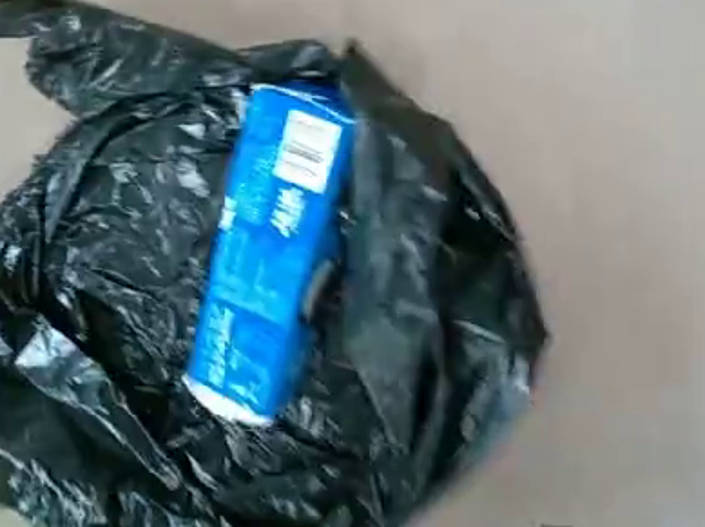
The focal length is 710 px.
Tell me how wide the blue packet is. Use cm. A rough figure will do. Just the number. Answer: 6
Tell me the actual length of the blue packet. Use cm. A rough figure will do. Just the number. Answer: 19
